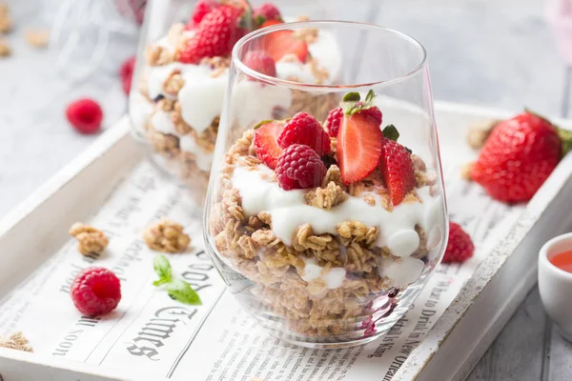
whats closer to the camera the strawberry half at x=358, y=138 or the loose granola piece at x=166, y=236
strawberry half
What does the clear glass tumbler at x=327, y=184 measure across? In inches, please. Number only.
3.1
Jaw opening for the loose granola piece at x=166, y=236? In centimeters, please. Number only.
1.3
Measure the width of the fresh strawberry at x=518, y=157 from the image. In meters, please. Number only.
0.031
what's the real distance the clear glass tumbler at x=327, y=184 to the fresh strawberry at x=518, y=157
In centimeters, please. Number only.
16.0
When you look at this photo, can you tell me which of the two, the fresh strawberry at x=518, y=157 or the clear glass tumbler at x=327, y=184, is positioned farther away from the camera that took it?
fresh strawberry
